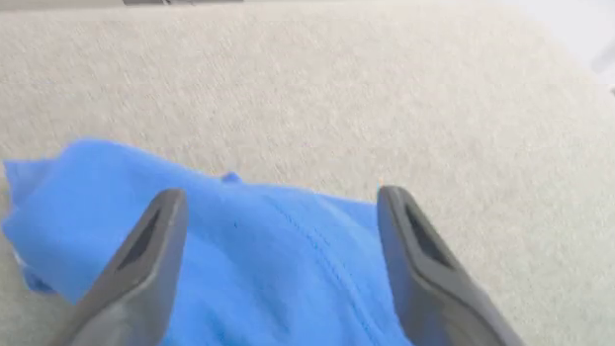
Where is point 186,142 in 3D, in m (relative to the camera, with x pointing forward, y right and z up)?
(0.267, -0.069, 0.018)

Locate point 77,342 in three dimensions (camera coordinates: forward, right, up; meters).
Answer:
(0.067, -0.033, -0.025)

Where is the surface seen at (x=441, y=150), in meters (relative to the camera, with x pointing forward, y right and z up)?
(0.370, 0.100, 0.017)

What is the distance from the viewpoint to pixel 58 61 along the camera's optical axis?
0.26 meters

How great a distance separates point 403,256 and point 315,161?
21.8 cm

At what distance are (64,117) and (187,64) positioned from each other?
0.292ft

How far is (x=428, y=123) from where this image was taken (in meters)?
0.38

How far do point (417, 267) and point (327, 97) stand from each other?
0.27 meters

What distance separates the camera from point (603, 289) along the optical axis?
37.9 cm

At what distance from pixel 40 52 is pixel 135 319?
239mm

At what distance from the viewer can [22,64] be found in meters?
0.25

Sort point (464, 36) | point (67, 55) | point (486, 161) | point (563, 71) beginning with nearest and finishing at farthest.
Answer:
1. point (67, 55)
2. point (486, 161)
3. point (464, 36)
4. point (563, 71)

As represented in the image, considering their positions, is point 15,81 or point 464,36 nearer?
point 15,81

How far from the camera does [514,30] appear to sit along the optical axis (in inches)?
22.15

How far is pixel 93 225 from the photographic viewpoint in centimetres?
17.6

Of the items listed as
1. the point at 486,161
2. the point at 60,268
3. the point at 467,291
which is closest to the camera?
the point at 467,291

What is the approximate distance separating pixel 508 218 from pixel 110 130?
11.15 inches

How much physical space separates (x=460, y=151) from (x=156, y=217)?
0.32 metres

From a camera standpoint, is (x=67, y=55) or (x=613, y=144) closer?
(x=67, y=55)

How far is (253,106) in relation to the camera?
0.31 meters

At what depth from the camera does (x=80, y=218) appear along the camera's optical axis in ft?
0.57

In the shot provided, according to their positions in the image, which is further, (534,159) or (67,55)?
(534,159)

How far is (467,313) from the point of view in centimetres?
7.5
